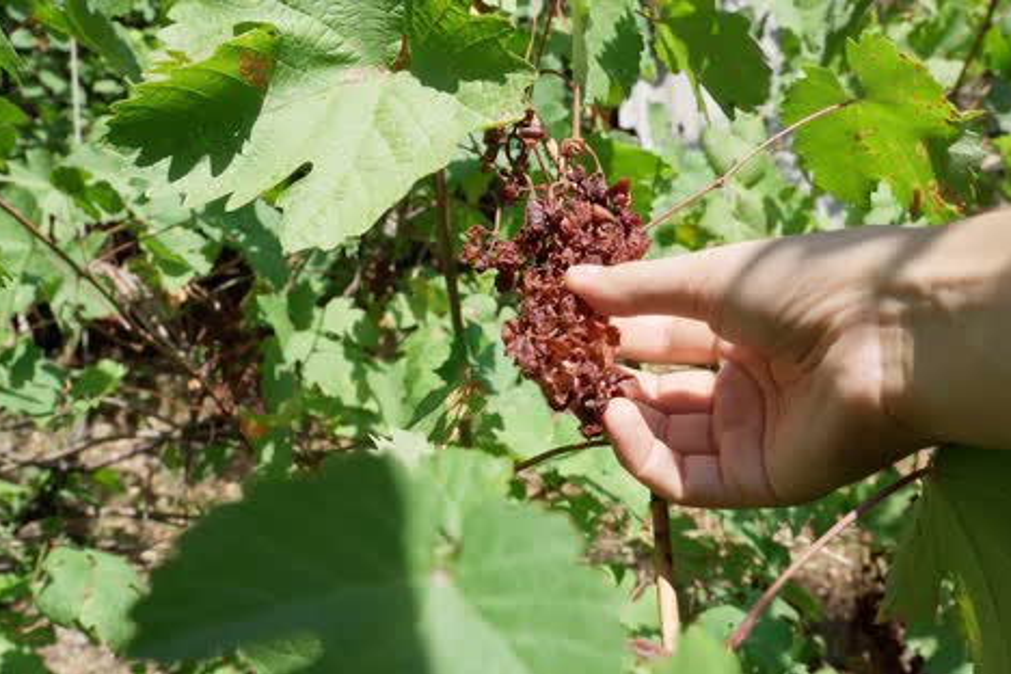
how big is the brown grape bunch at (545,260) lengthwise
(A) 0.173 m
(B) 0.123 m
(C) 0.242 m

B

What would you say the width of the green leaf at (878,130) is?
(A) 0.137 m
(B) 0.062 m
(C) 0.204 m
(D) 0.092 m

D

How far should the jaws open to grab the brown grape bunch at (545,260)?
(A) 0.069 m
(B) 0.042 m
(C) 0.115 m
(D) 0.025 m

A

